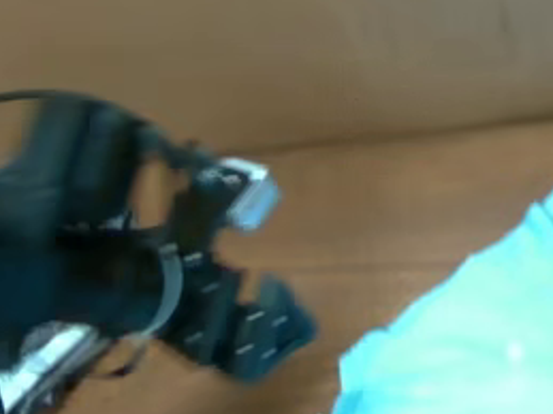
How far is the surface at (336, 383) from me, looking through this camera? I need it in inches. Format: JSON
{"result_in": 26.6}

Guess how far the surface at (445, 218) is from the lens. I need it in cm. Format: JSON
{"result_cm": 72.4}

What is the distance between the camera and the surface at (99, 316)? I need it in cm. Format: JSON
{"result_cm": 39.9}

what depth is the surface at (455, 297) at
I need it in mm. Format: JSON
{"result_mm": 673}

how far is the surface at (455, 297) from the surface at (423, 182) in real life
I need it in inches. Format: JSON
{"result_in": 5.6}

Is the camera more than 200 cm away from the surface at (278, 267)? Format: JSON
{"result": false}

